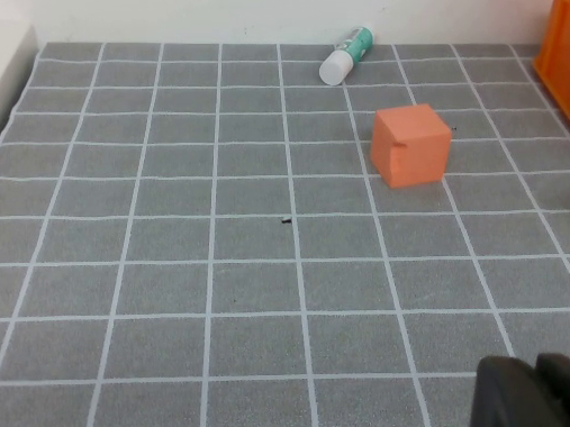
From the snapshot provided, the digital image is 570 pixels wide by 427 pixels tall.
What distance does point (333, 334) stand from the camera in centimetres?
33.8

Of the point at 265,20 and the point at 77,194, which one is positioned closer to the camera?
the point at 77,194

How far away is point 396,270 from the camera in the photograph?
0.376 m

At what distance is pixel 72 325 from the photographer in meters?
0.337

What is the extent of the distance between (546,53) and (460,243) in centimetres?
21.6

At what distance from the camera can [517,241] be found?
15.67 inches

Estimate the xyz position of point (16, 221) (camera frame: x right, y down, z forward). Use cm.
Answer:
(-15.8, 0.5, 39.7)

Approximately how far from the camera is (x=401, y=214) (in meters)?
0.414

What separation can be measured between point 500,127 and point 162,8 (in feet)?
0.939

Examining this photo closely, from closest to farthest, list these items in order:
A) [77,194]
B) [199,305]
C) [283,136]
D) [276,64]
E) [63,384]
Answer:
[63,384]
[199,305]
[77,194]
[283,136]
[276,64]

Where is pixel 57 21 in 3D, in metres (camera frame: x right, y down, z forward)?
(-0.190, -0.161, 0.572)

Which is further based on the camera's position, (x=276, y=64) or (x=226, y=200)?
(x=276, y=64)

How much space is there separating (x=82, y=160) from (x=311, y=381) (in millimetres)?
228

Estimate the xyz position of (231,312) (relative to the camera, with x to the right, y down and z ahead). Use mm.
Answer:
(-28, 51, 347)

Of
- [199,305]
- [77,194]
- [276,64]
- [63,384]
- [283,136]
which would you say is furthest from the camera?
[276,64]

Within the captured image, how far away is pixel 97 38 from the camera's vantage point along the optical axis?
0.581m

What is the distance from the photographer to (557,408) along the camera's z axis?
0.091 metres

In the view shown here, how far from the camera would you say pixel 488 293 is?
36.4 centimetres

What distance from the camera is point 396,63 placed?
0.566m

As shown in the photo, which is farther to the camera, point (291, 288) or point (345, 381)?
point (291, 288)

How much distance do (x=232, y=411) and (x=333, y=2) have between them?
0.379m

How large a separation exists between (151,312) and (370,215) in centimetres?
14.7

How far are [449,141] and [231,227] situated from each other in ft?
0.470
